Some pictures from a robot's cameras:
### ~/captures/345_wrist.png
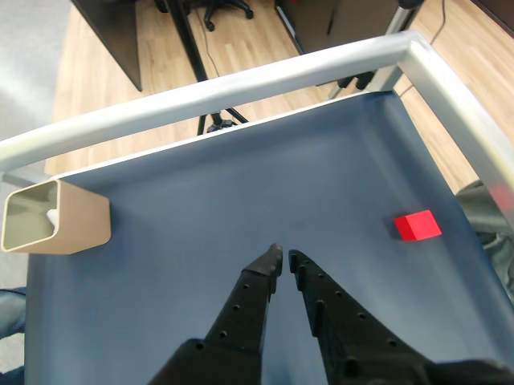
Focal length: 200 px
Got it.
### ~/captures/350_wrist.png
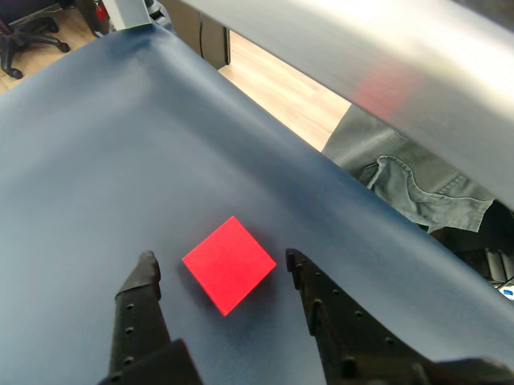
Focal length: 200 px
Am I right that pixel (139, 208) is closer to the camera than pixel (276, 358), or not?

No

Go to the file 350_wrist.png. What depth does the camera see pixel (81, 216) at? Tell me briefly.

15.1cm from the camera.

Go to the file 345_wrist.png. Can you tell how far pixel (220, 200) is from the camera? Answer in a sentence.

The camera is 27.5cm from pixel (220, 200).

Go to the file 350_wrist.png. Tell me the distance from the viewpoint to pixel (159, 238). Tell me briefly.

Roughly 14.8cm from the viewpoint.

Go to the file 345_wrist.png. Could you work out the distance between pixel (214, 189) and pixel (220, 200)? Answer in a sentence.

They're about 1.9cm apart.

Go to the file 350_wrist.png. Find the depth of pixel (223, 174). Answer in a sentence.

Its depth is about 16.7cm.

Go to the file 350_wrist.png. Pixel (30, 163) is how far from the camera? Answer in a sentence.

It's 16.3cm away.

